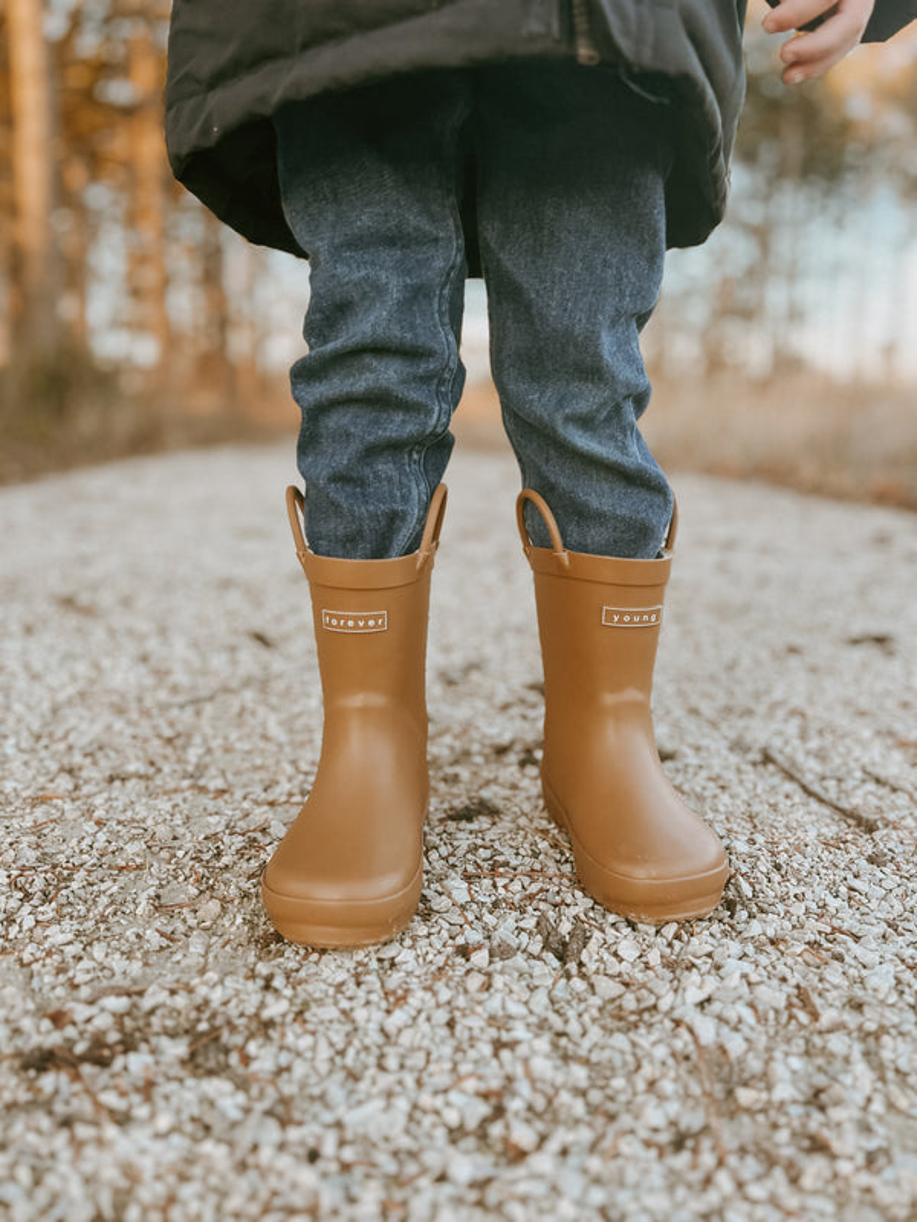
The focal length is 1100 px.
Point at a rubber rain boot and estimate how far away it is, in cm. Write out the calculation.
Pixel: (362, 750)
Edge pixels: (340, 943), (440, 484)
Apparent span = sqrt((440 - 340)^2 + (943 - 484)^2) = 470 px
True span: about 22.7 cm
Distance = focal length * true span / apparent span = 1100 * 22.7 / 470 = 53.1 cm
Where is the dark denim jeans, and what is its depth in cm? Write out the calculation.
Pixel: (532, 275)
Edge pixels: (408, 550), (482, 69)
Apparent span = sqrt((482 - 408)^2 + (550 - 69)^2) = 487 px
True span: about 23.2 cm
Distance = focal length * true span / apparent span = 1100 * 23.2 / 487 = 52.4 cm
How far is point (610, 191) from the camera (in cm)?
52.3
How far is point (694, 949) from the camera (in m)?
0.512
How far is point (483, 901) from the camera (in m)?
0.548
